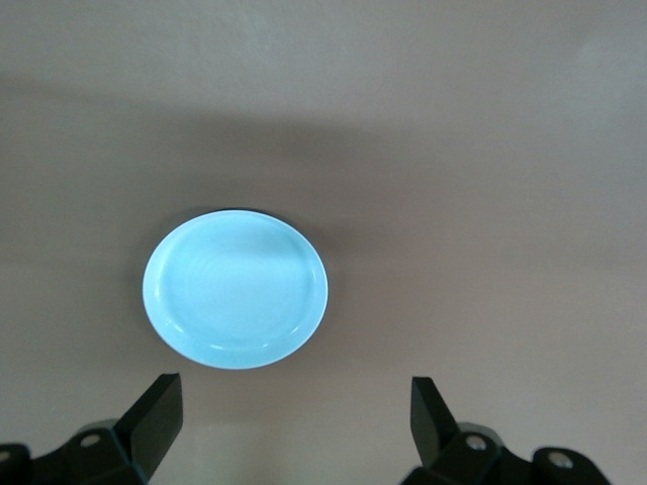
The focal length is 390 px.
### How far in front of the end effector tip, along its axis, is the plate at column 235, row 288 (m)? Just the number.
0.256

### how far sideways is the plate from the tool tip
Answer in m. Just the number. Positive means right.
-0.084

